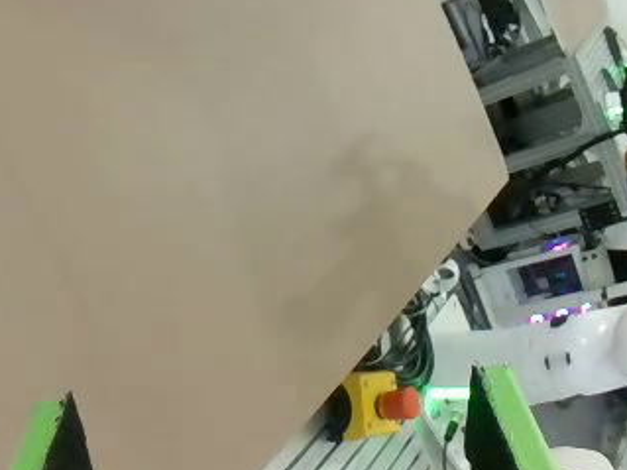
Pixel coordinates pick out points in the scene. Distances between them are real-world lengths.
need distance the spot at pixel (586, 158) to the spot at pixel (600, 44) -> 86.7 cm
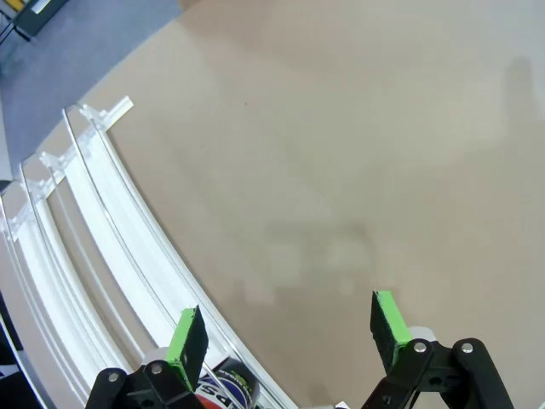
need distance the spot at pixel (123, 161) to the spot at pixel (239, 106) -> 12.8 cm
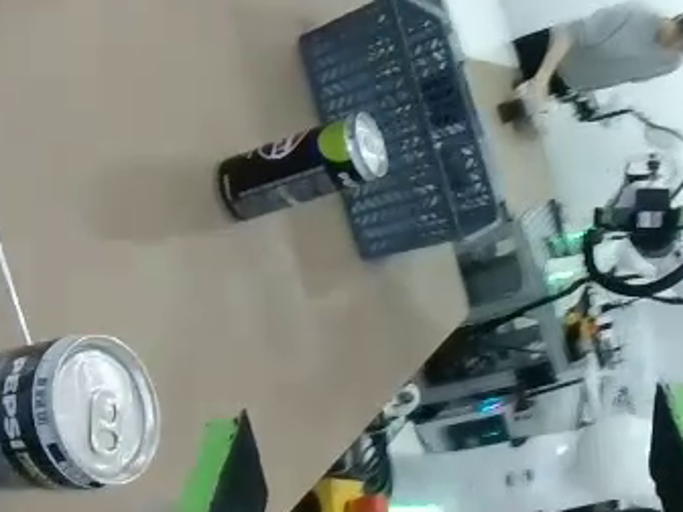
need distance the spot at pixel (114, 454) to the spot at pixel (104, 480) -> 1.2 cm
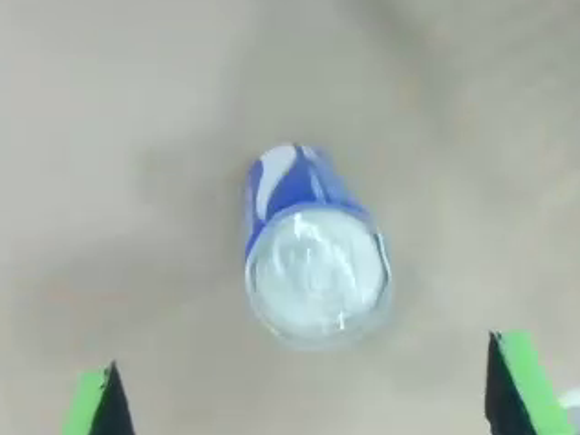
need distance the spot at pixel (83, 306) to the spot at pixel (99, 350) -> 2.9 cm
